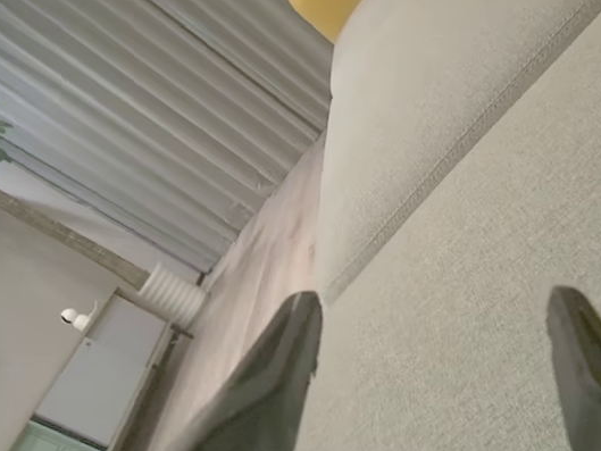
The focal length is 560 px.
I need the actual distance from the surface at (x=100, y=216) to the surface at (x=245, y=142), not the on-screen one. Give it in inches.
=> 45.9
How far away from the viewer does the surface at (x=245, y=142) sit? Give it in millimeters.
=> 4039
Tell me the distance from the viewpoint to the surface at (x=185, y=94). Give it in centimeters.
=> 395.9
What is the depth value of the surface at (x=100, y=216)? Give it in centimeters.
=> 431.8
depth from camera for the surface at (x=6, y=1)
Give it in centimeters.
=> 384.6
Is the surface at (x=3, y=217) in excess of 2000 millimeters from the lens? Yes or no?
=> Yes.
